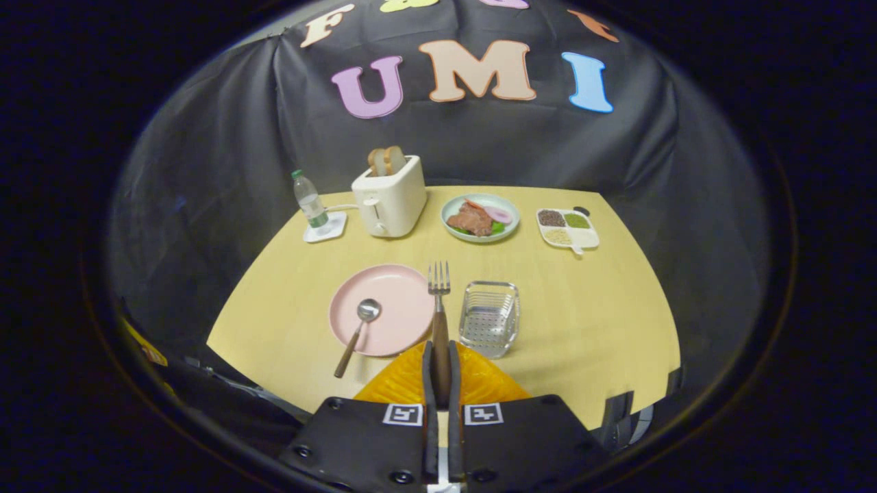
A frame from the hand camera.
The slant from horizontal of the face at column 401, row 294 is 3 deg.
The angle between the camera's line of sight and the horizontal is 44 deg.
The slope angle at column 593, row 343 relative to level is 0 deg.
